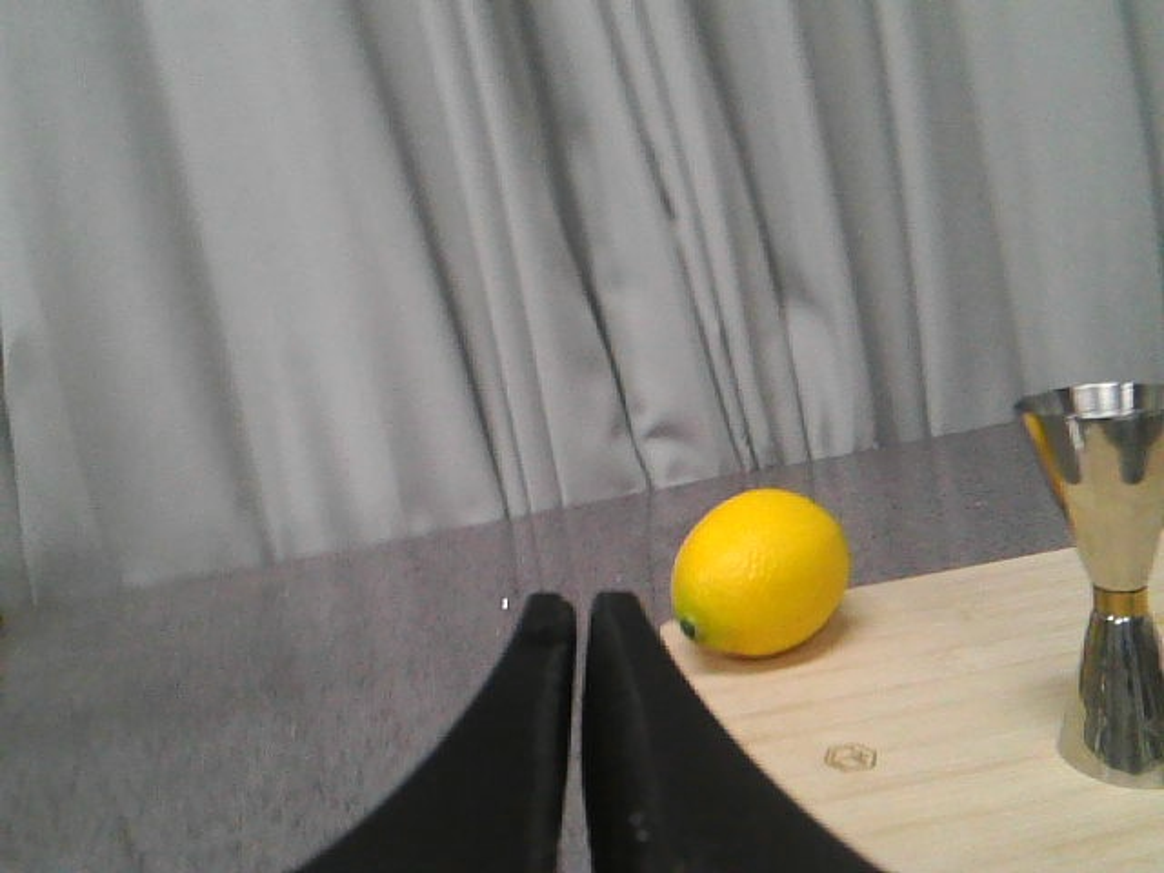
Q1. Would the lemon go between two walls 4.4 centimetres apart? Reply YES or NO.
A1. NO

Q2. Order the lemon and the jigger by distance to the camera: which is closest?
A2. jigger

